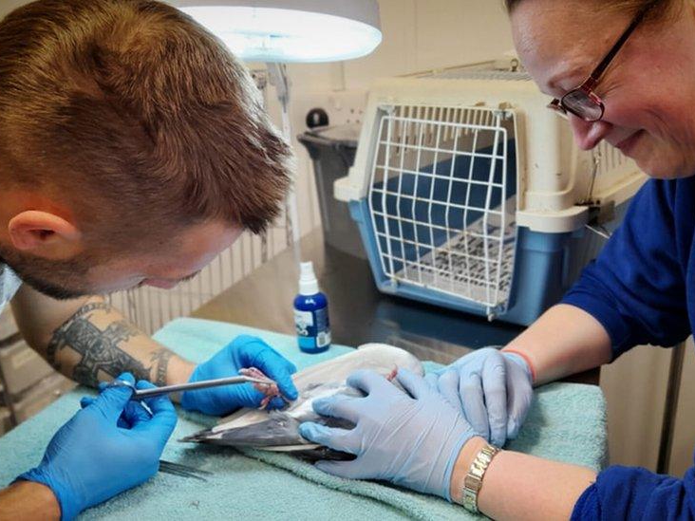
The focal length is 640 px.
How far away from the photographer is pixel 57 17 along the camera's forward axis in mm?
661

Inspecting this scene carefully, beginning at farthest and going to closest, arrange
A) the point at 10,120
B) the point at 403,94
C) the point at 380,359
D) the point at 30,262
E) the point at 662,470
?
the point at 662,470
the point at 403,94
the point at 380,359
the point at 30,262
the point at 10,120

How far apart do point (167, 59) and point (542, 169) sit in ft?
2.14

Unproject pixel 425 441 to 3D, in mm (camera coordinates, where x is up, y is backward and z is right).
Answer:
(-225, -790, 97)

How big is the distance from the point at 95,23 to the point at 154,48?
0.22 ft

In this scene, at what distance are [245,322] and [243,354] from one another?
1.01ft

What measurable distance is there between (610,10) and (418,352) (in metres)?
0.69

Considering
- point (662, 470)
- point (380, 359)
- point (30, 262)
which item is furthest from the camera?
point (662, 470)

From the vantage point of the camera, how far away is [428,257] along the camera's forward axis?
1322 mm

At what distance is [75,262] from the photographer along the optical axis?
2.51ft

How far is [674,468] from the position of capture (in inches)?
73.1

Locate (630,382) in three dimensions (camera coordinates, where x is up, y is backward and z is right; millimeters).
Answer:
(-325, -1694, 752)

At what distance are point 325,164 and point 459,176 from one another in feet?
1.33

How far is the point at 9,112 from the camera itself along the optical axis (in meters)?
0.63

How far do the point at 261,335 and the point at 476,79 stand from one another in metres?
0.62

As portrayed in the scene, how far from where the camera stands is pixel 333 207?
5.40 feet

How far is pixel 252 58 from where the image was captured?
3.68ft

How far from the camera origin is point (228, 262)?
214 cm

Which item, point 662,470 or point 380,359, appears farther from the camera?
point 662,470

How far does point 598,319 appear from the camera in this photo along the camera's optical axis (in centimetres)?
101

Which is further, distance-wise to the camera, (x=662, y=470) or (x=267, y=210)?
(x=662, y=470)

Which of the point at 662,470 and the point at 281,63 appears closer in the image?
the point at 281,63

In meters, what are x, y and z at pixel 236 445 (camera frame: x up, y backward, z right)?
(-0.26, -0.88, -0.15)
